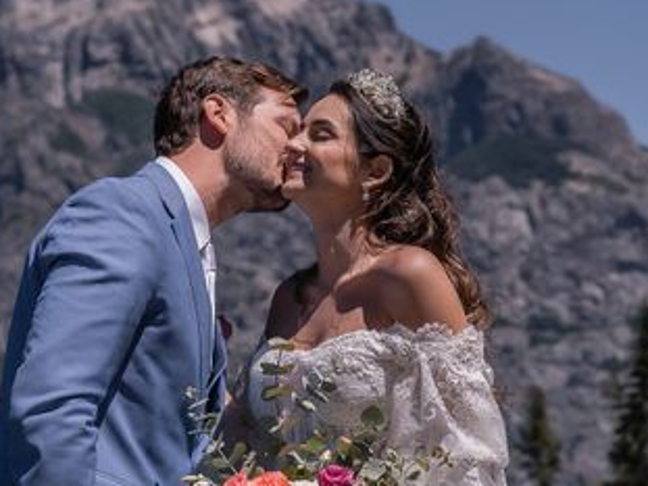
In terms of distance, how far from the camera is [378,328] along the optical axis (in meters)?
5.71

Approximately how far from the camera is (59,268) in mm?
5290

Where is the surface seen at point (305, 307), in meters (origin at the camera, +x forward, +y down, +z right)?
(5.92, 0.17, -0.05)

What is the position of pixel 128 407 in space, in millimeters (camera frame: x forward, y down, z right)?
(5327, 386, -460)

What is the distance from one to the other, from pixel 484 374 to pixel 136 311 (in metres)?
0.92

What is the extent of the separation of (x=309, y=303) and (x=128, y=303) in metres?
0.78

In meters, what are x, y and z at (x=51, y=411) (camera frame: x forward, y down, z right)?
(5.04, 0.38, -0.61)

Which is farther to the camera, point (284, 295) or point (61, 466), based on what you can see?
point (284, 295)

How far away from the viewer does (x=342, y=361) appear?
5.61 m

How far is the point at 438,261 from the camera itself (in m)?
5.71

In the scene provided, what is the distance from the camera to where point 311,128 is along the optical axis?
5.76 m

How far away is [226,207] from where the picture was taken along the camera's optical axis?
5.73 metres

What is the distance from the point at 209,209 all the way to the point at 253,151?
0.18 metres

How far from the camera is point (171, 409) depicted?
5397 millimetres

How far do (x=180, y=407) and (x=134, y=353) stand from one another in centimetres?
18

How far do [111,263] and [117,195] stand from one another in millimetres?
219

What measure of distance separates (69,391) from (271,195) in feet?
3.13

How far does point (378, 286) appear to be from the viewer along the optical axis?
569 centimetres

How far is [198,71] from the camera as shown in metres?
5.75

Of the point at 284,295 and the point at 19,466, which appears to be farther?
the point at 284,295
